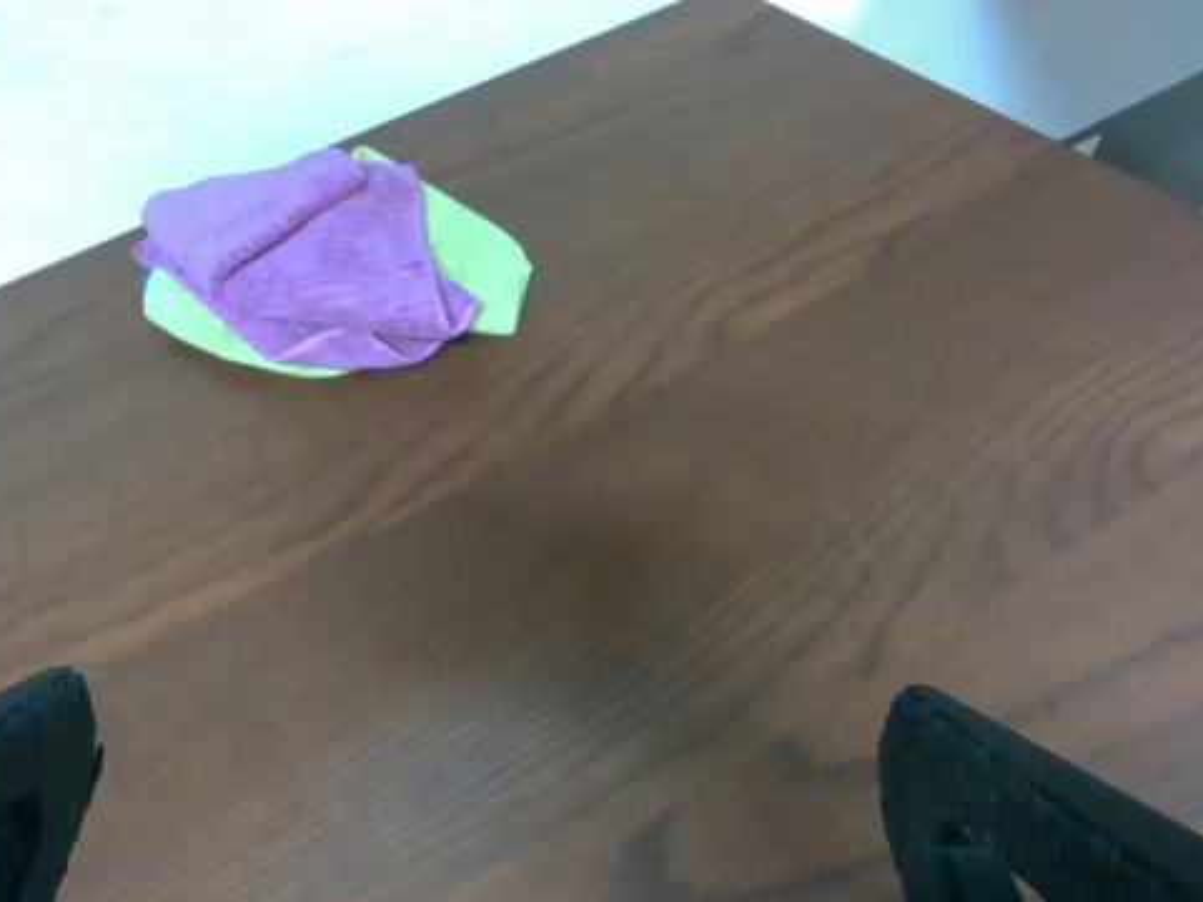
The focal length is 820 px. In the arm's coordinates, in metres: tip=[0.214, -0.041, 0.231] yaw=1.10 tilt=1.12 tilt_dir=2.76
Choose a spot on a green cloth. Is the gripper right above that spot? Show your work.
Green cloth: at (479, 259)
Where the gripper would land: below the image
Offset right in the image ≈ -0.041 m
Offset up in the image ≈ 0.360 m
Image right, in the arm's axes = (cos(yaw), sin(yaw)) = (cos(1.10), sin(1.10)) = (0.454, 0.891)
Image up, in the arm's axes = (-sin(yaw), cos(yaw)) = (-0.891, 0.454)
Move = offset right * image right + offset up * image up = -0.041 * (0.454, 0.891) + 0.360 * (-0.891, 0.454) = (-0.339, 0.127) m
Target = tip + move = (0.214, -0.041) + (-0.339, 0.127) = (-0.125, 0.086) m
Length of the move = sqrt((-0.339)^2 + 0.127^2) = 0.362 m
Lined up (within 0.02 m)? 0.362 >= 0.02, so no
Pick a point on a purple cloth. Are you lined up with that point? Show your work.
Purple cloth: at (291, 241)
Where the gripper would land: below the image
Offset right in the image ≈ -0.140 m
Offset up in the image ≈ 0.343 m
Image right, in the arm's axes = (cos(yaw), sin(yaw)) = (cos(1.10), sin(1.10)) = (0.454, 0.891)
Image up, in the arm's axes = (-sin(yaw), cos(yaw)) = (-0.891, 0.454)
Move = offset right * image right + offset up * image up = -0.140 * (0.454, 0.891) + 0.343 * (-0.891, 0.454) = (-0.369, 0.031) m
Target = tip + move = (0.214, -0.041) + (-0.369, 0.031) = (-0.155, -0.010) m
Length of the move = sqrt((-0.369)^2 + 0.031^2) = 0.370 m
Lined up (within 0.02 m)? 0.370 >= 0.02, so no
